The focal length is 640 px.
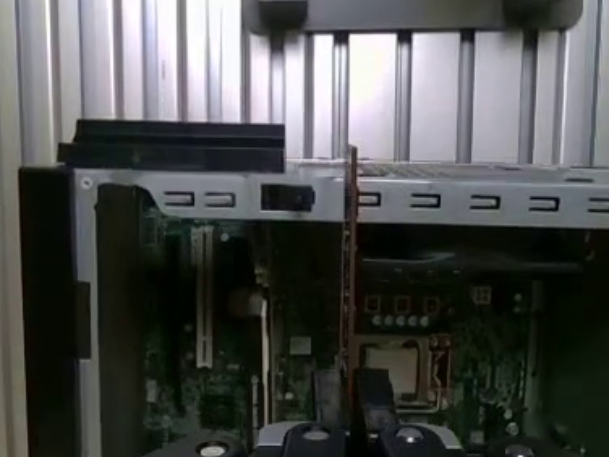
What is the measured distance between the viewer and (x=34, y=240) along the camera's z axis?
0.240m

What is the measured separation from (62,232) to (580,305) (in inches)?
10.66

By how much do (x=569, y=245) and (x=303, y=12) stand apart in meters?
0.206

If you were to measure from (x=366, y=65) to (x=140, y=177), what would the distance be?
20.6 cm

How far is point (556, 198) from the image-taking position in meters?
0.237

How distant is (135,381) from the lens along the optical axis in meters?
0.385

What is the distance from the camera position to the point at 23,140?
1.316 feet

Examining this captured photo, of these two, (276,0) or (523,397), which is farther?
(523,397)

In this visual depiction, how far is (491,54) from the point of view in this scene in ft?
1.300

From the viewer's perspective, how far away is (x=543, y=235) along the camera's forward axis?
0.855 ft

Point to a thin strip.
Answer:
(350, 266)

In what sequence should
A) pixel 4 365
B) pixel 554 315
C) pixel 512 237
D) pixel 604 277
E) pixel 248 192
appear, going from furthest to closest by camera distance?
pixel 4 365
pixel 554 315
pixel 604 277
pixel 512 237
pixel 248 192

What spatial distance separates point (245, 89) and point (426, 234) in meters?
0.187

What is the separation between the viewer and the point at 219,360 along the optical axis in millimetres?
406

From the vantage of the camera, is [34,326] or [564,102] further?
[564,102]

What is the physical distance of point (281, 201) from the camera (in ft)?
0.776

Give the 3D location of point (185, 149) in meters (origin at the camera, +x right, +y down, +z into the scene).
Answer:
(-0.048, -0.031, 0.256)

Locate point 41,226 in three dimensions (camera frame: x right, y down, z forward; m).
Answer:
(-0.099, -0.001, 0.239)
